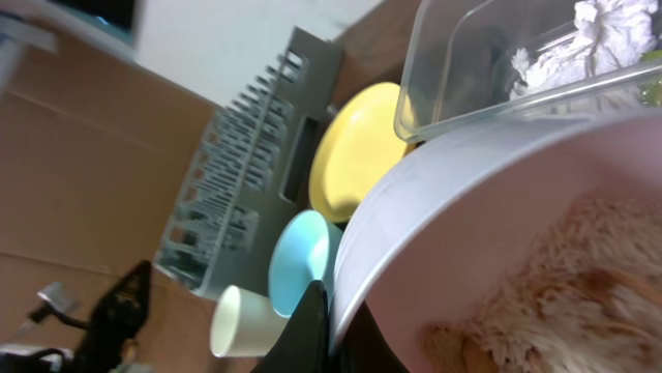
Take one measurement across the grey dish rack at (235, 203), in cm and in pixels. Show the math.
Real span ~ 45.6 cm
Opposite edges: (202, 295), (304, 32)
Apparent span = sqrt((304 - 202)**2 + (295 - 32)**2) = 282 px
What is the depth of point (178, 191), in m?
1.038
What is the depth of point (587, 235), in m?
0.124
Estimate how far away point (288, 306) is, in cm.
37.9
